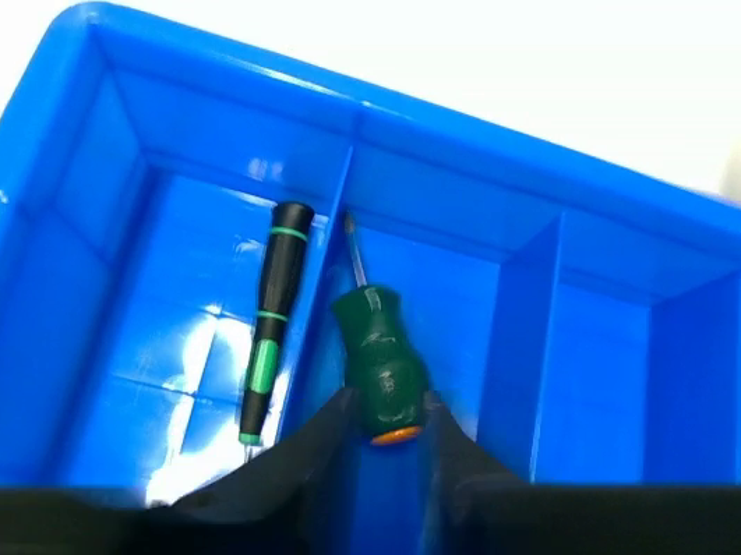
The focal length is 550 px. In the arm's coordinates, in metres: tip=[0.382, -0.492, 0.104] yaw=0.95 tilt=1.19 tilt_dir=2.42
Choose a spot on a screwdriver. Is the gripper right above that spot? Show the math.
Screwdriver: pixel (387, 373)
Spot straight below the gripper: (365, 420)
Offset right in the image ≈ 0.010 m
Offset up in the image ≈ 0.019 m
Image right, in the arm's axes = (cos(yaw), sin(yaw)) = (cos(0.95), sin(0.95)) = (0.582, 0.813)
Image up, in the arm's axes = (-sin(yaw), cos(yaw)) = (-0.813, 0.582)
Move = offset right × image right + offset up × image up = 0.010 × (0.582, 0.813) + 0.019 × (-0.813, 0.582) = (-0.010, 0.019) m
Goal = tip + move = (0.382, -0.492) + (-0.010, 0.019) = (0.372, -0.473) m
Length of the move = √((-0.010)² + 0.019²) = 0.021 m
Lined up (within 0.02 m)? 0.021 ≥ 0.02, so no
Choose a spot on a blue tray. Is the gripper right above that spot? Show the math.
Blue tray: pixel (614, 324)
Spot straight below the gripper: (365, 420)
Offset right in the image ≈ 0.129 m
Offset up in the image ≈ 0.057 m
Image right, in the arm's axes = (cos(yaw), sin(yaw)) = (cos(0.95), sin(0.95)) = (0.582, 0.813)
Image up, in the arm's axes = (-sin(yaw), cos(yaw)) = (-0.813, 0.582)
Move = offset right × image right + offset up × image up = 0.129 × (0.582, 0.813) + 0.057 × (-0.813, 0.582) = (0.029, 0.138) m
Goal = tip + move = (0.382, -0.492) + (0.029, 0.138) = (0.411, -0.354) m
Length of the move = √(0.029² + 0.138²) = 0.141 m
Lined up (within 0.02 m)? 0.141 ≥ 0.02, so no
